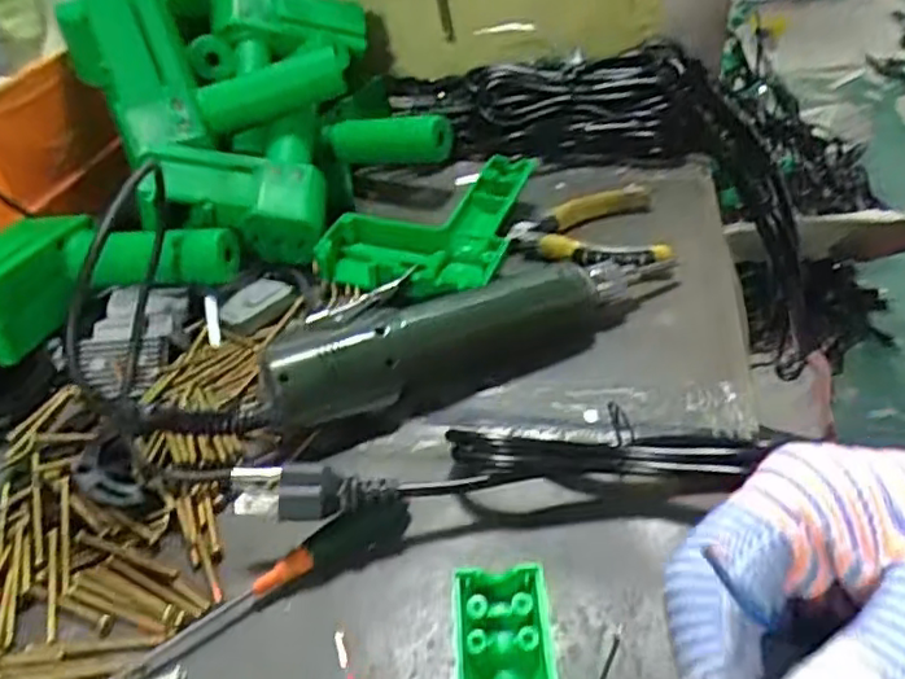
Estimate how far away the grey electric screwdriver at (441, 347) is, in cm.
40.7
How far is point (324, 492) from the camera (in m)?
0.314
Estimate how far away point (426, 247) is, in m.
0.507
